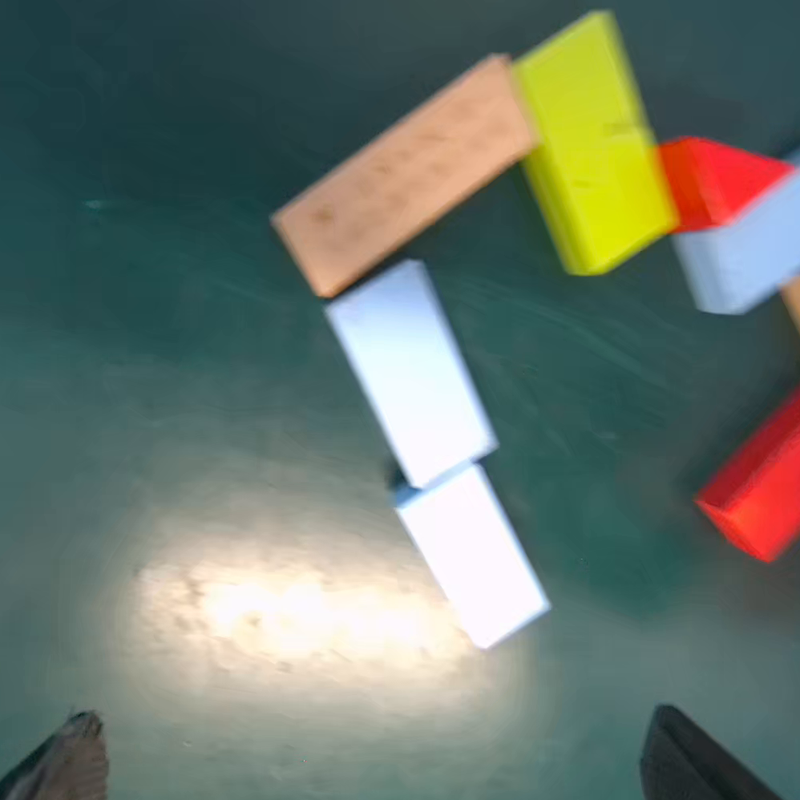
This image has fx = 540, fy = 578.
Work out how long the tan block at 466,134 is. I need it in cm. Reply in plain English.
Roughly 7.5 centimetres at its longest.

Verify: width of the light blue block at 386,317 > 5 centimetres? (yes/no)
No.

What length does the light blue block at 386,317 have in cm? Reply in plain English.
Roughly 6.1 centimetres.

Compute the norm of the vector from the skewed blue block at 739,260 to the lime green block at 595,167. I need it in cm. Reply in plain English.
~5.8 centimetres

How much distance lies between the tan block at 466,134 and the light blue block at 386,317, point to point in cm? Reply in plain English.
Roughly 5.3 centimetres in a straight line.

